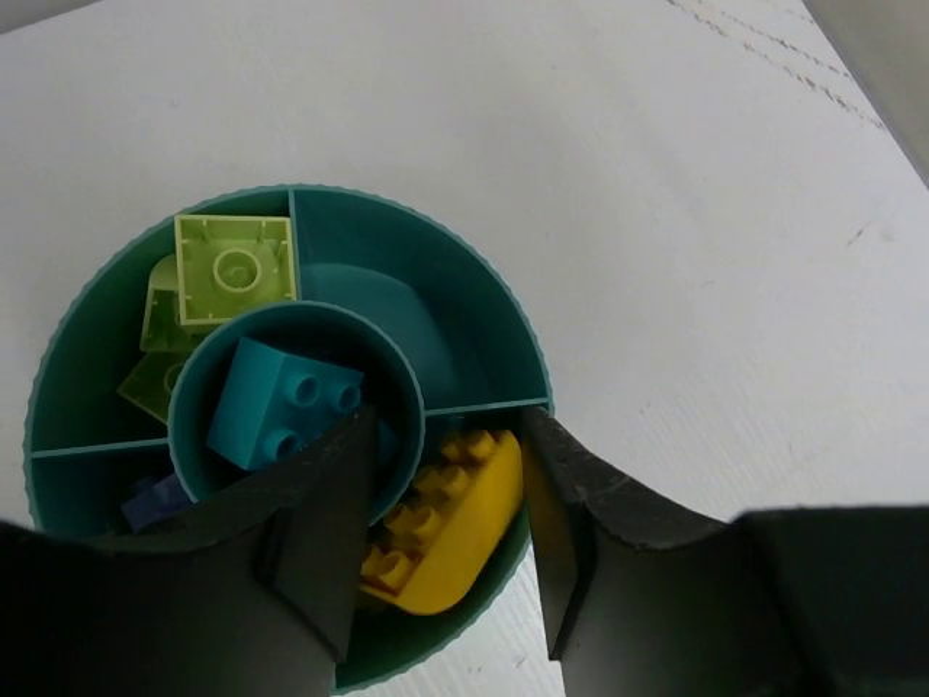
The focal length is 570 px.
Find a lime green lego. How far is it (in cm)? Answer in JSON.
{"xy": [237, 267], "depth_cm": 16.7}
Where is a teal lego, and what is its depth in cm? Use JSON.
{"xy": [282, 398], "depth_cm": 14.6}
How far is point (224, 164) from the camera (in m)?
0.267
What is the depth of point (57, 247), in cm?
24.8
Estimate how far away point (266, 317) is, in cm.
14.9
